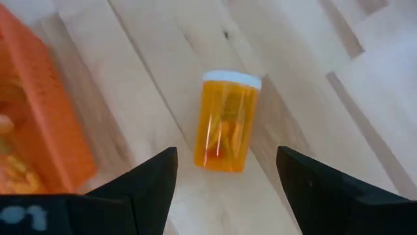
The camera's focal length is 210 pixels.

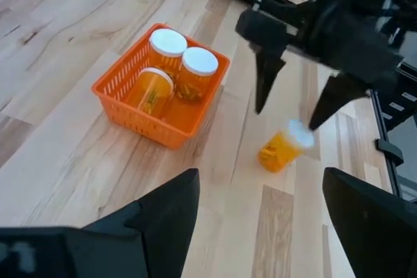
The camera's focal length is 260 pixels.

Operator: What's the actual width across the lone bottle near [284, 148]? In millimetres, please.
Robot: 39 mm
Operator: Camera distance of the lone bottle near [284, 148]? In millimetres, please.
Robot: 322 mm
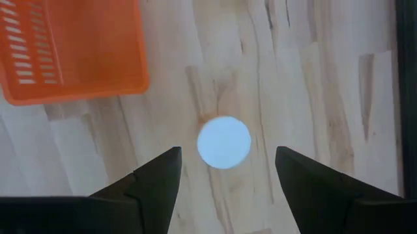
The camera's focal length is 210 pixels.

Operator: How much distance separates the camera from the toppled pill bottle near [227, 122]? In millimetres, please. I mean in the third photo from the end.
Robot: 153 mm
